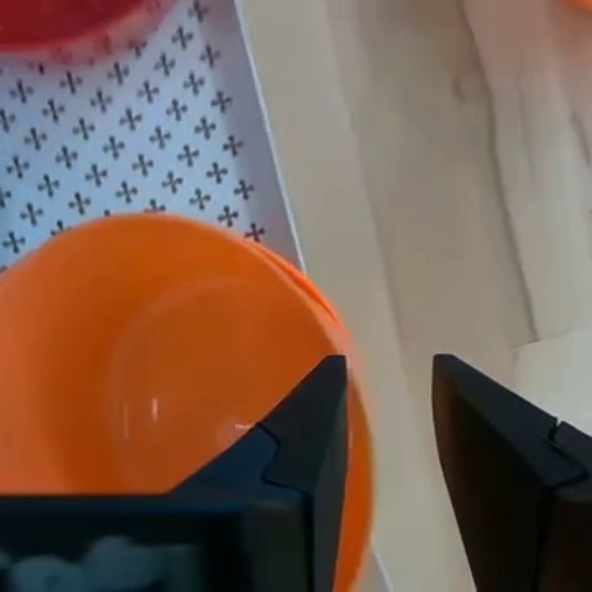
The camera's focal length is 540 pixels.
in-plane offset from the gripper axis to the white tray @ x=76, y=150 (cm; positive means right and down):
-10.5, -3.8
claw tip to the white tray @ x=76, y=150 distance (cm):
14.5
